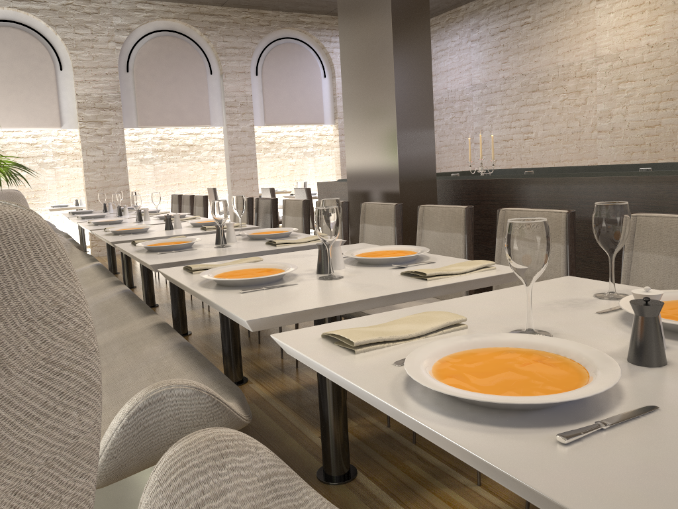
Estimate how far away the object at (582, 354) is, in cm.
91.7
